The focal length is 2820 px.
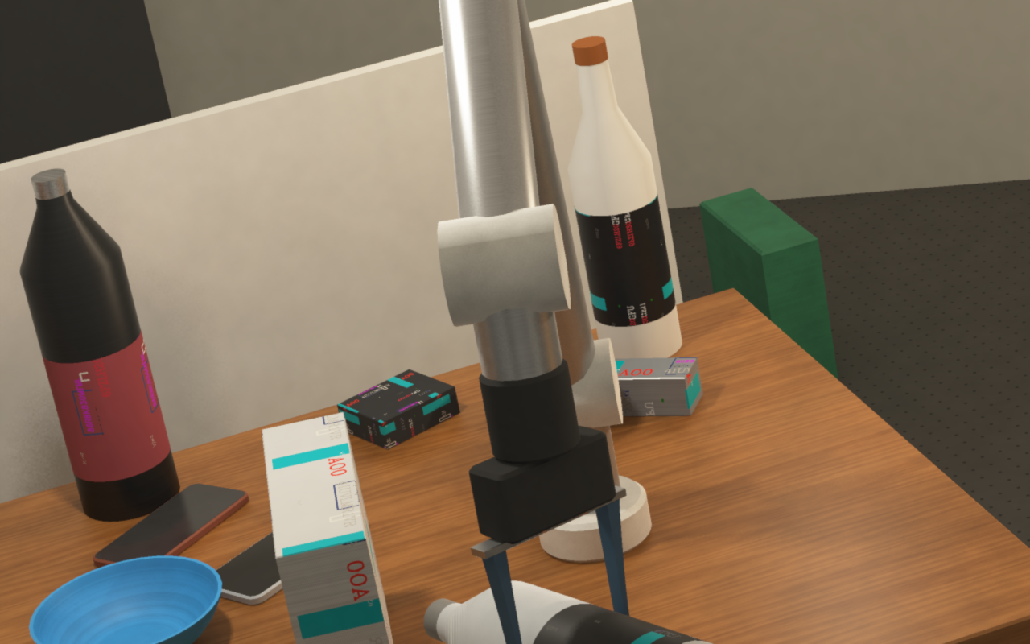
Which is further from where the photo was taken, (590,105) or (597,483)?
(590,105)

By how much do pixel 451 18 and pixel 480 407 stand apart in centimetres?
70.0

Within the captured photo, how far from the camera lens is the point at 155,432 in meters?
2.46

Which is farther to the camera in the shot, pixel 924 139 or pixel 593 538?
pixel 924 139

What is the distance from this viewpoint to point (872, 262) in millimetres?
4468

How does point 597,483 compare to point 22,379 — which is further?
point 22,379

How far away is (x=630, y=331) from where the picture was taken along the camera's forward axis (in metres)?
2.56

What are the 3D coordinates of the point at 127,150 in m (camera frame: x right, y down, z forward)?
(-0.370, -0.164, 2.687)

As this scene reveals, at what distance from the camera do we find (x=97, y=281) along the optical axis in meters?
2.39

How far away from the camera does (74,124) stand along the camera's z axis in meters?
3.51

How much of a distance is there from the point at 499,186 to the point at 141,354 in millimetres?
695

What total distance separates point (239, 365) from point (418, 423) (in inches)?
13.31

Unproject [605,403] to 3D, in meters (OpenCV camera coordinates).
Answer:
(0.071, 0.064, 2.201)

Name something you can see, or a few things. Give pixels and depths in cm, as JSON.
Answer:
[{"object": "box", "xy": [323, 534], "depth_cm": 200.8}, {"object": "phone", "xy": [175, 524], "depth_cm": 242.5}]

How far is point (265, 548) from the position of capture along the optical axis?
7.721 feet

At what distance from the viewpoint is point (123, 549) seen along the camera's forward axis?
239.9 cm

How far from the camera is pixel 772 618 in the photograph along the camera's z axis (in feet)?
6.96

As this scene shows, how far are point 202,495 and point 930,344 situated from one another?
1914 mm
